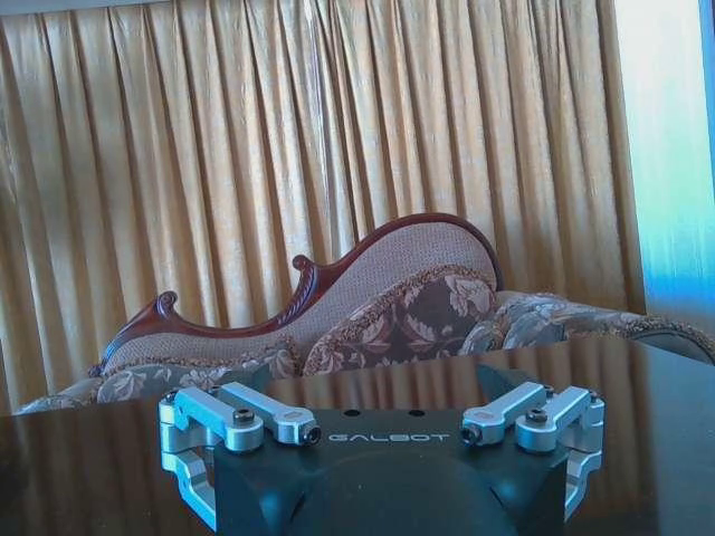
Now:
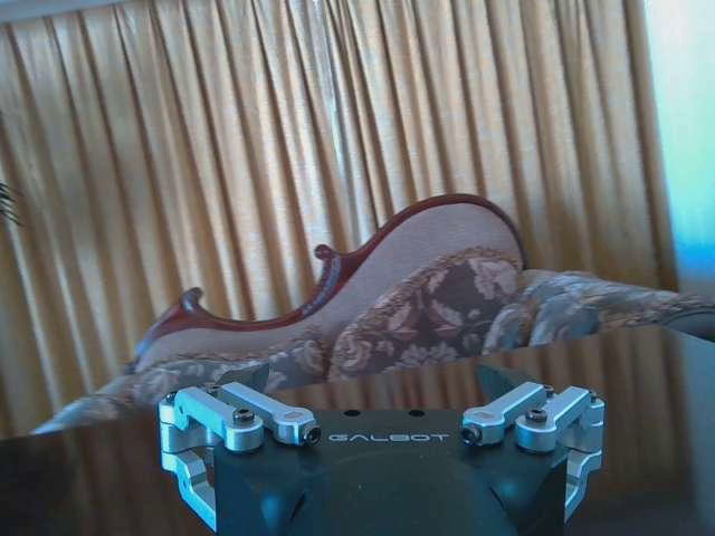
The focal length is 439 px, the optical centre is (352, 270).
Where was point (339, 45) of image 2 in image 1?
[329, 63]
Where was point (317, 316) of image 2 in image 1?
[292, 326]
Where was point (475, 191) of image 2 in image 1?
[454, 212]
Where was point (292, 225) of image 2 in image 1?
[272, 235]
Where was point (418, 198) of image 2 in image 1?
[398, 215]
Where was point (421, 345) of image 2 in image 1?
[394, 359]
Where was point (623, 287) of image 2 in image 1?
[591, 308]
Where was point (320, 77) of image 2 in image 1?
[309, 93]
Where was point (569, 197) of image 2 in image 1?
[544, 224]
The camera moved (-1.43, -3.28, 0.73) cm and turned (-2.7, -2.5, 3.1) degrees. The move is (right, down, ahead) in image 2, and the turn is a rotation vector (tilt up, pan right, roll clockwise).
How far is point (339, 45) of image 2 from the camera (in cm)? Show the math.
In image 1: (329, 63)
Lens distortion: small
Without the rotation = (329, 63) rotated by (2.7, 2.5, -3.1) degrees = (336, 39)
Parallax in y = 39 - 45 = -6 px, too small to triangulate
Depth ≈ 222.3 cm
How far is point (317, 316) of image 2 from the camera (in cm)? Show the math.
In image 1: (292, 326)
Lens distortion: small
Without the rotation = (292, 326) rotated by (2.7, 2.5, -3.1) degrees = (314, 307)
Parallax in y = 307 - 316 = -9 px, too small to triangulate
Depth ≈ 176.7 cm
